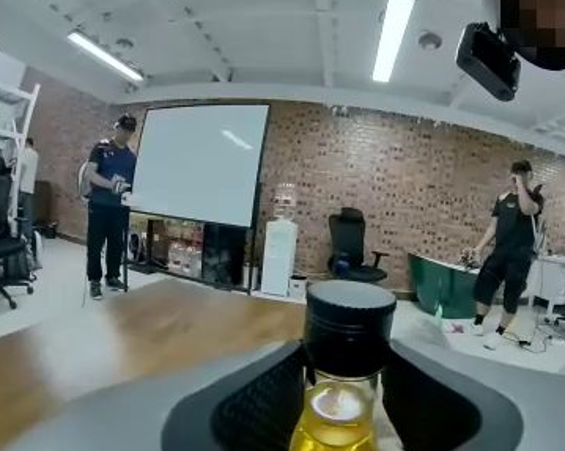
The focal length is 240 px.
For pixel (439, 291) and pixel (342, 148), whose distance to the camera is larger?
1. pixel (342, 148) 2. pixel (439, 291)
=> 1. pixel (342, 148)
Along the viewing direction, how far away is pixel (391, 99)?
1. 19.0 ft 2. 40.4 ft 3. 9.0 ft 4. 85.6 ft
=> 3. 9.0 ft
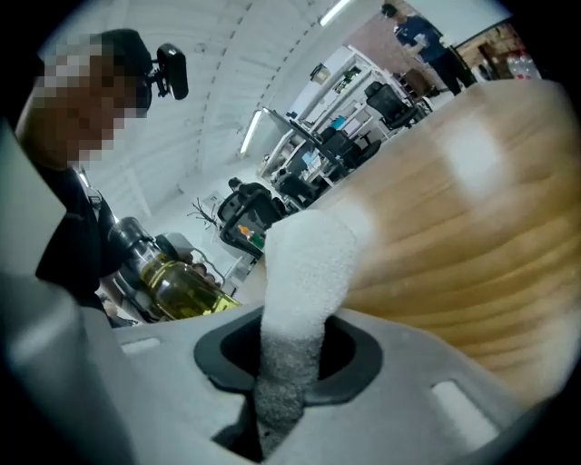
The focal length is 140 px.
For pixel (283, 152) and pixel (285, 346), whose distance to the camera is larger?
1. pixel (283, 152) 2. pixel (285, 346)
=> 1. pixel (283, 152)
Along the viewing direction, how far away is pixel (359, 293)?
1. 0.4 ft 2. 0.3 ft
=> 1. 0.4 ft
